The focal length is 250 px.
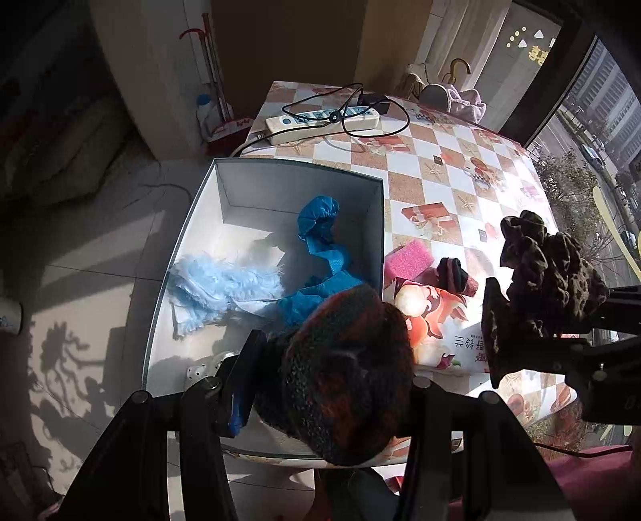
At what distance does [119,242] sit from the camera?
908 millimetres

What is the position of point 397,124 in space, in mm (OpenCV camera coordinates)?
(184, -331, 453)

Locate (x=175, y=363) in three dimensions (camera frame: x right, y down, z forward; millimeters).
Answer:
(-156, 101, 233)

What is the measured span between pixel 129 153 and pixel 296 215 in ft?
5.05

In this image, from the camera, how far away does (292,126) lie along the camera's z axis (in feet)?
1.25

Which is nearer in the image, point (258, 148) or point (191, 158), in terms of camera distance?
point (258, 148)

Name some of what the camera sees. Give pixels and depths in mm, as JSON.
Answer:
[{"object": "white box", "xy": [377, 224], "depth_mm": 260}]

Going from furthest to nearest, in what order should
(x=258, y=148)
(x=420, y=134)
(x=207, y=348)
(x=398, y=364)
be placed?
1. (x=420, y=134)
2. (x=258, y=148)
3. (x=207, y=348)
4. (x=398, y=364)

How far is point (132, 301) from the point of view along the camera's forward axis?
824mm

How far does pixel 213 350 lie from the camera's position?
27.5 centimetres

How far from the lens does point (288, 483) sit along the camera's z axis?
644 mm

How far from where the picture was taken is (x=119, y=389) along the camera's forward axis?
696mm

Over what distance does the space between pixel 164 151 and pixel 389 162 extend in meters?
1.21

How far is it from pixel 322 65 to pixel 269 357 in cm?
101.0

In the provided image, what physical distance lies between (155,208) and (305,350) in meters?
1.23

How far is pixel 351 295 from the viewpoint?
91mm

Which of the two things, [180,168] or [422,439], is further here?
[180,168]

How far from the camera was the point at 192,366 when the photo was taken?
266mm
